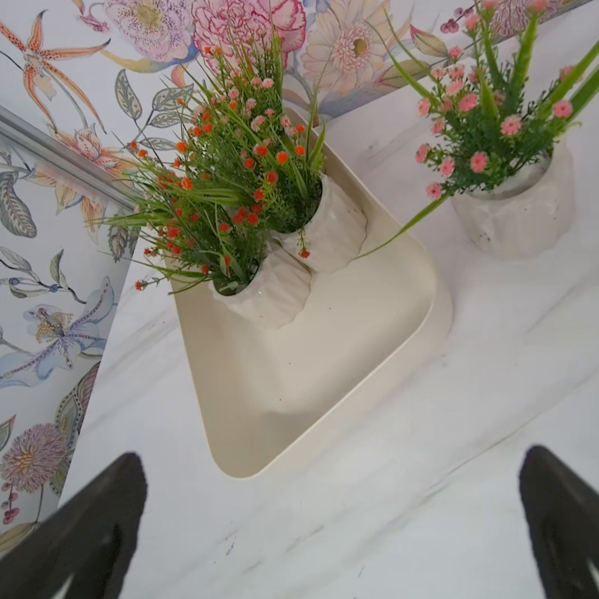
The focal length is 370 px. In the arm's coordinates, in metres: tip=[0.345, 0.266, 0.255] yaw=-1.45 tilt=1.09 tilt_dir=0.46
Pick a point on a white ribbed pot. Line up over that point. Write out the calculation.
White ribbed pot: pixel (516, 220)
Spot straight below the gripper: (509, 495)
Error right in the image ≈ 0.054 m
Error up in the image ≈ 0.171 m
Image right, in the arm's axes = (cos(yaw), sin(yaw)) = (cos(-1.45), sin(-1.45)) = (0.121, -0.993)
Image up, in the arm's axes = (-sin(yaw), cos(yaw)) = (0.993, 0.121)
Move = error right × image right + error up × image up = 0.054 × (0.121, -0.993) + 0.171 × (0.993, 0.121) = (0.176, -0.033) m
Goal = tip + move = (0.345, 0.266) + (0.176, -0.033) = (0.521, 0.233) m
Length of the move = √(0.176² + (-0.033)²) = 0.179 m
Lined up to begin with (within 0.02 m)? 0.179 ≥ 0.02, so no
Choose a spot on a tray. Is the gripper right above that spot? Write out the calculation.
Tray: pixel (289, 385)
Spot straight below the gripper: (509, 495)
Error right in the image ≈ -0.203 m
Error up in the image ≈ 0.099 m
Image right, in the arm's axes = (cos(yaw), sin(yaw)) = (cos(-1.45), sin(-1.45)) = (0.121, -0.993)
Image up, in the arm's axes = (-sin(yaw), cos(yaw)) = (0.993, 0.121)
Move = error right × image right + error up × image up = -0.203 × (0.121, -0.993) + 0.099 × (0.993, 0.121) = (0.074, 0.214) m
Goal = tip + move = (0.345, 0.266) + (0.074, 0.214) = (0.419, 0.480) m
Length of the move = √(0.074² + 0.214²) = 0.226 m
Lined up (within 0.02 m)? 0.226 ≥ 0.02, so no
